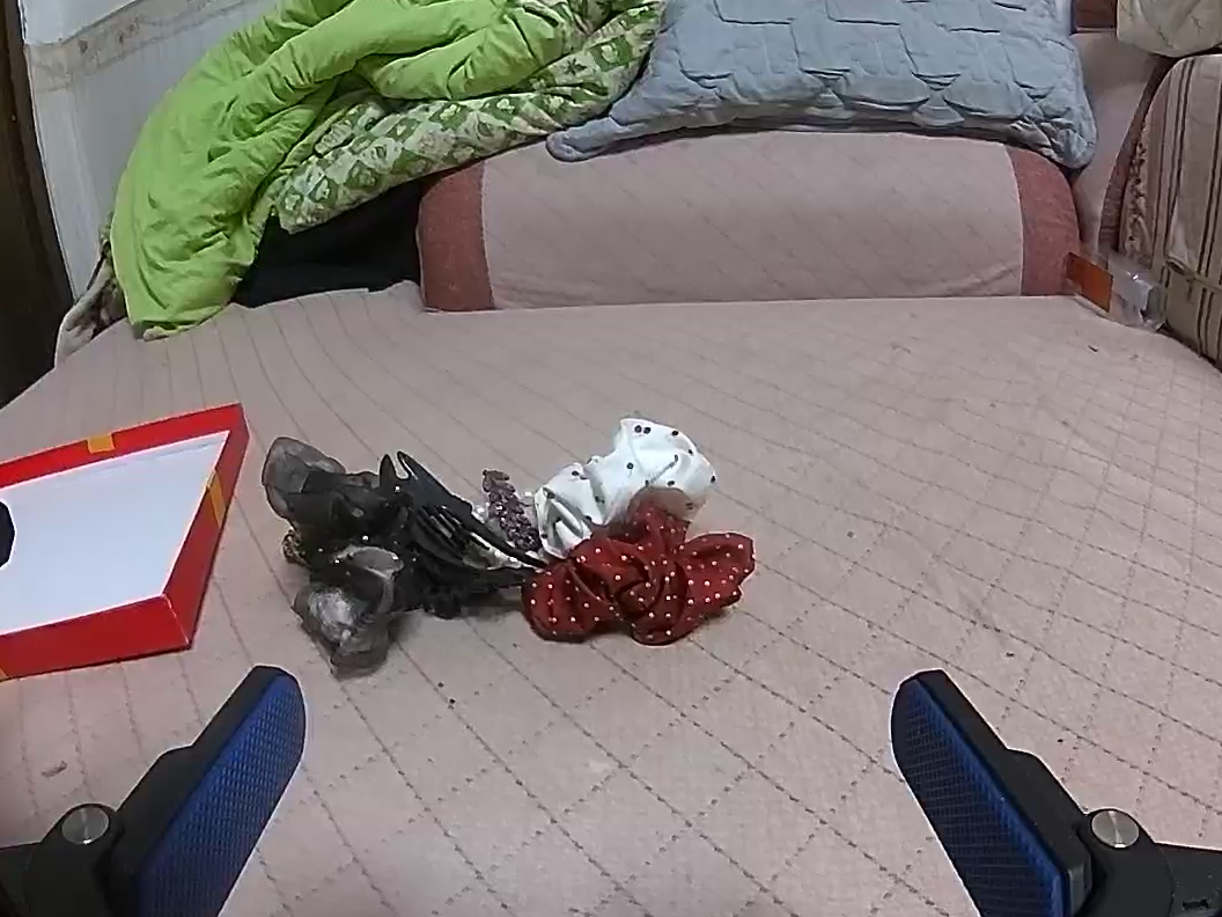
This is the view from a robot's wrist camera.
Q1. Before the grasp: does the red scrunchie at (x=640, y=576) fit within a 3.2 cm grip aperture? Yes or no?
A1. no

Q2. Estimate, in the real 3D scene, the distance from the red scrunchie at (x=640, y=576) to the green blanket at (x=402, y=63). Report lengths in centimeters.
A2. Straight line: 76.8 cm.

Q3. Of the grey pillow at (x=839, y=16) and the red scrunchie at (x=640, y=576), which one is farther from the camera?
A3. The grey pillow is the more distant one.

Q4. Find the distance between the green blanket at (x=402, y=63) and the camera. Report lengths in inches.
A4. 29.9 in, roughly.

